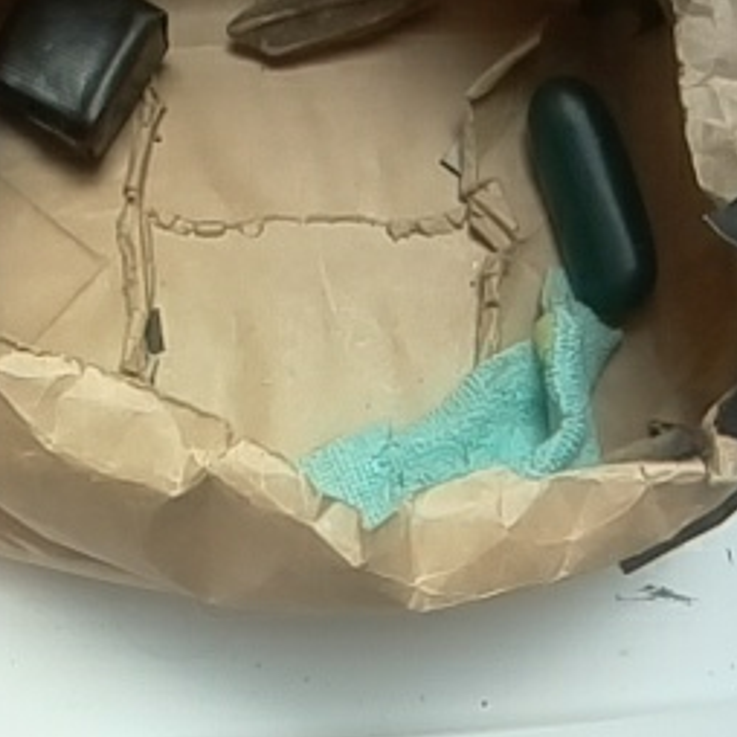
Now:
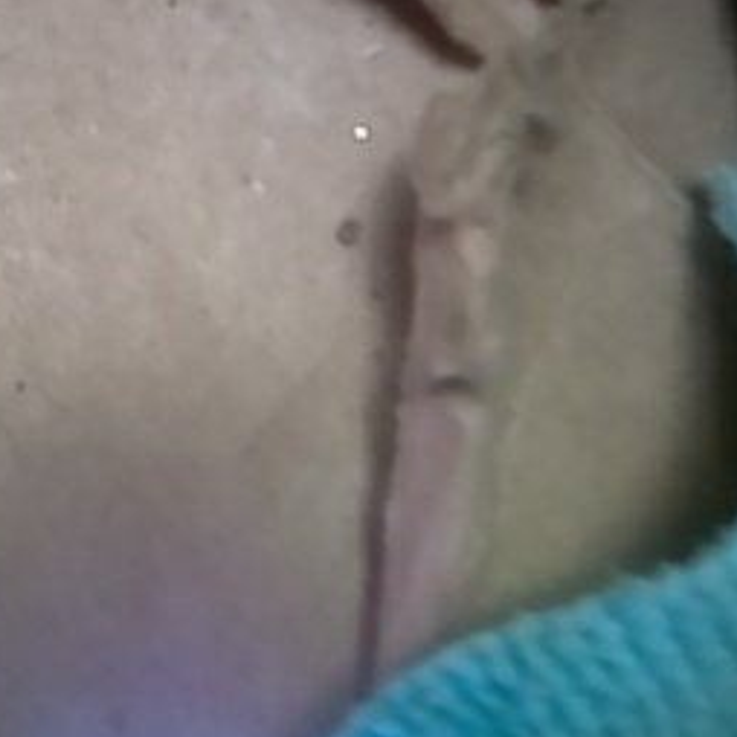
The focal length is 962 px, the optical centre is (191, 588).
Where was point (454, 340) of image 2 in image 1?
[489, 298]
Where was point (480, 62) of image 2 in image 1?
[499, 251]
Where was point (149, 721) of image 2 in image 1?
[426, 376]
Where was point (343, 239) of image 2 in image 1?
[471, 284]
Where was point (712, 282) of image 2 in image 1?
[551, 294]
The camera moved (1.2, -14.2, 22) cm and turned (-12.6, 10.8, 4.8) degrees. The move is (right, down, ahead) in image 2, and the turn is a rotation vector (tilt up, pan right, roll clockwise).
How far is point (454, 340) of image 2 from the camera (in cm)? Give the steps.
In image 1: (489, 298)
Lens distortion: small
Corrected for the turn = (489, 298) rotated by (12.6, -10.8, -4.8) degrees = (282, 45)
Shift in y = 45 - 340 = -295 px
Pixels from centre = 45 - 588 = -543 px
Depth = (focal length * move down - pixels from centre * move ahead) / shift = (962 * (-14.2) - (-543) * 22) / (-295) = (-13660.4 - (-11946)) / (-295) = -1714.4 / (-295) = 5.8 cm
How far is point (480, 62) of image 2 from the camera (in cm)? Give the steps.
In image 1: (499, 251)
Lens distortion: too large to triangulate
Depth by eye ~ 5.7 cm
